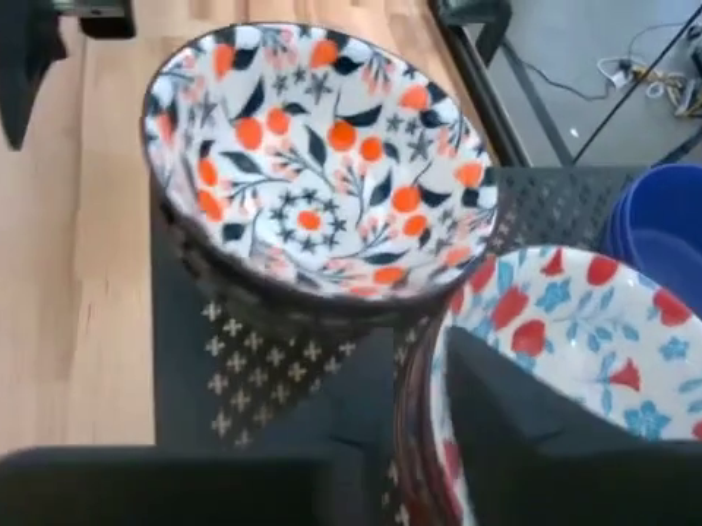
Which one is farther, camera-wise: the spot at (338, 164) or the spot at (37, 279)?
the spot at (37, 279)
Any idea how far the spot at (95, 282) is from the spot at (37, 279)? Round it.
4 centimetres
Taking depth into account, what's the distance between the spot at (612, 360) and the spot at (319, 246)? Round it.
12 centimetres
I'd like the distance from the camera to the spot at (319, 246). Round it.
19 centimetres
Which is the more faraway one, the spot at (95, 282) or the spot at (612, 360)?
the spot at (95, 282)
If I'm looking through this camera, how far away is the spot at (476, 187)? Round it.
18 centimetres
How long would a straight line from the spot at (476, 187) to the spot at (338, 164) be? Round it.
6 centimetres
How far from the camera would you say the spot at (340, 44) is? Round it.
19 centimetres
